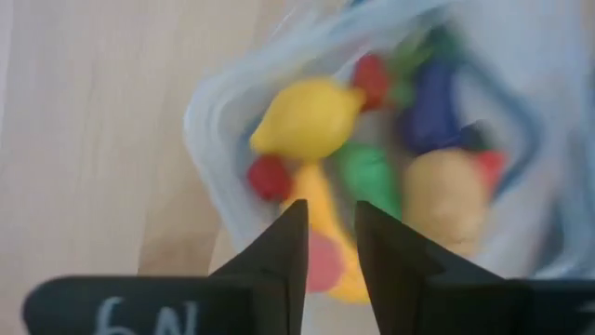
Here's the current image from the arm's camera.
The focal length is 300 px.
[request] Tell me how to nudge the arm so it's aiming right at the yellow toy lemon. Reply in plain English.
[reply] Go 0.2 inches to the left and 0.9 inches up.
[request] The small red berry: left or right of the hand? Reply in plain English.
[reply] Left!
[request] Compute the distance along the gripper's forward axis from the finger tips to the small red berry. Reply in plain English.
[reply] Around 2.3 inches to go.
